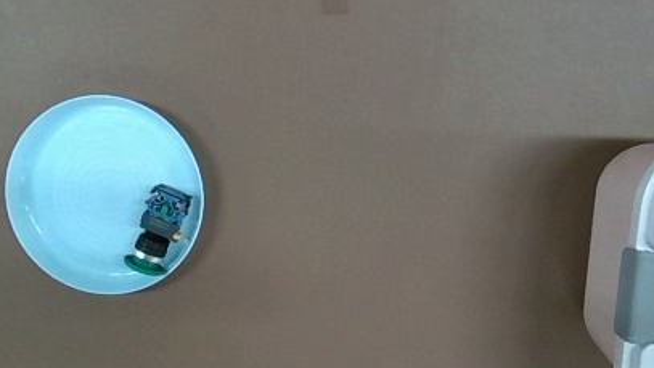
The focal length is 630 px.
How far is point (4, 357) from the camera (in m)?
0.62
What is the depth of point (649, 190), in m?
0.41
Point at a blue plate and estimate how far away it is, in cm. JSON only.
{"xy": [90, 159], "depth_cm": 58.2}
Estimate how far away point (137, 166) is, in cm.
58.1
